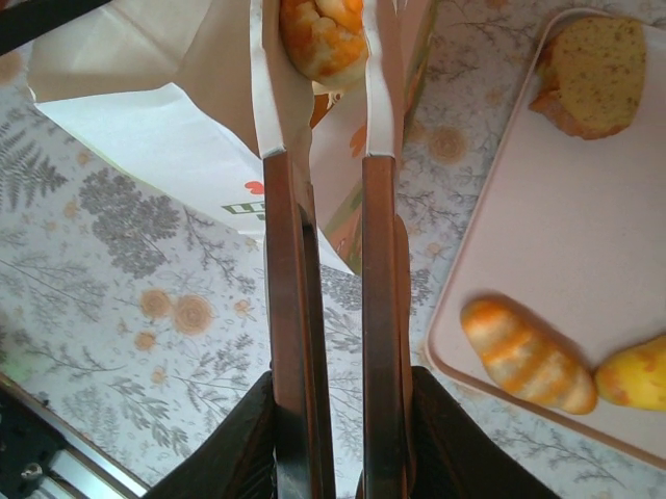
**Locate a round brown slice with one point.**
595,73

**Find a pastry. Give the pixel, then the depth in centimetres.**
324,31, 10.7 centimetres

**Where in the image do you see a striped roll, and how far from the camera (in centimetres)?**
526,355, 33.4 centimetres

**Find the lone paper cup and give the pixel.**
lone paper cup not visible

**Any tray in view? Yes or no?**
yes

